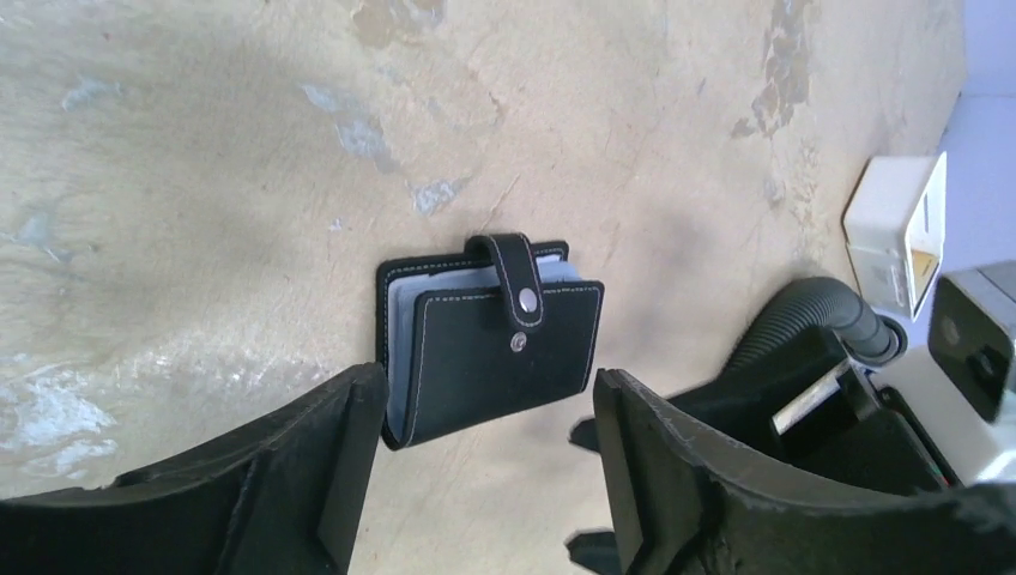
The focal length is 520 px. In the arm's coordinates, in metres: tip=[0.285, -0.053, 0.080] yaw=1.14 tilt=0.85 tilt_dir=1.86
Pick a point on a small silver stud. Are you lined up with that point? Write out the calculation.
Small silver stud: pixel (527, 296)
Spot straight below the gripper: (380, 310)
Gap right in the image ≈ 0.054 m
Gap up in the image ≈ 0.000 m
Image right, in the arm's axes = (cos(yaw), sin(yaw)) = (cos(1.14), sin(1.14)) = (0.418, 0.909)
Image up, in the arm's axes = (-sin(yaw), cos(yaw)) = (-0.909, 0.418)
Move = gap right × image right + gap up × image up = 0.054 × (0.418, 0.909) + 0.000 × (-0.909, 0.418) = (0.023, 0.049) m
Goal = tip + move = (0.285, -0.053) + (0.023, 0.049) = (0.308, -0.004) m
Length of the move = √(0.023² + 0.049²) = 0.054 m
Lined up (within 0.02 m)? 0.054 ≥ 0.02, so no
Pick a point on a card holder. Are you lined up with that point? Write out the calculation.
Card holder: pixel (488, 310)
Spot straight below the gripper: (380, 310)
Gap right in the image ≈ 0.041 m
Gap up in the image ≈ -0.005 m
Image right, in the arm's axes = (cos(yaw), sin(yaw)) = (cos(1.14), sin(1.14)) = (0.418, 0.909)
Image up, in the arm's axes = (-sin(yaw), cos(yaw)) = (-0.909, 0.418)
Move = gap right × image right + gap up × image up = 0.041 × (0.418, 0.909) + (-0.005) × (-0.909, 0.418) = (0.022, 0.035) m
Goal = tip + move = (0.285, -0.053) + (0.022, 0.035) = (0.307, -0.018) m
Length of the move = √(0.022² + 0.035²) = 0.041 m
Lined up (within 0.02 m)? 0.041 ≥ 0.02, so no
